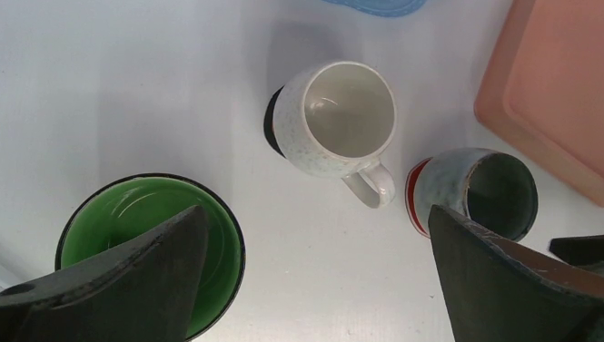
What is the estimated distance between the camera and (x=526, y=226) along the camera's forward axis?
0.328 m

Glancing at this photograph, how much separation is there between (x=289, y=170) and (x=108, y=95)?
0.539 ft

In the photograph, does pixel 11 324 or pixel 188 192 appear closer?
pixel 11 324

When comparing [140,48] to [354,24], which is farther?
[354,24]

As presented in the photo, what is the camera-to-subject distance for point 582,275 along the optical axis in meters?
0.078

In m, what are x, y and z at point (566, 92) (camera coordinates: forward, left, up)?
(0.443, -0.314, 0.094)

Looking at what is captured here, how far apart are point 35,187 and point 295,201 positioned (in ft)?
0.684

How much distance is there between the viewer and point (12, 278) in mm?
305

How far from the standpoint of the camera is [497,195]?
1.170ft

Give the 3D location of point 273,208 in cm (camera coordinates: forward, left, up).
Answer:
(36.0, 2.5, -3.4)

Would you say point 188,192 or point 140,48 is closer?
point 188,192

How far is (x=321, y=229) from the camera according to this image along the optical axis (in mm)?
370

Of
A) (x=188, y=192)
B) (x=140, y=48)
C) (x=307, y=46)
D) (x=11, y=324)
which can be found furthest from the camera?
(x=307, y=46)

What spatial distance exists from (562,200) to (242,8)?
42.1 centimetres

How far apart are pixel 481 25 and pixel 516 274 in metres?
0.430

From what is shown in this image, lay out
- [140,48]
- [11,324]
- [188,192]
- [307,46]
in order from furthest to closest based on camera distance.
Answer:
[307,46] → [140,48] → [188,192] → [11,324]

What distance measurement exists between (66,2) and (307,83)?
21.4 cm

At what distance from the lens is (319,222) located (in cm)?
37.0

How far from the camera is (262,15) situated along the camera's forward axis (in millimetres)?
367

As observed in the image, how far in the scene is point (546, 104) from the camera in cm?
43.4

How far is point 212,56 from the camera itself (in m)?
0.353

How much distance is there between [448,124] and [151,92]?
297 millimetres

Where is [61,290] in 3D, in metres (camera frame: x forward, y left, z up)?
(0.074, 0.045, -0.022)
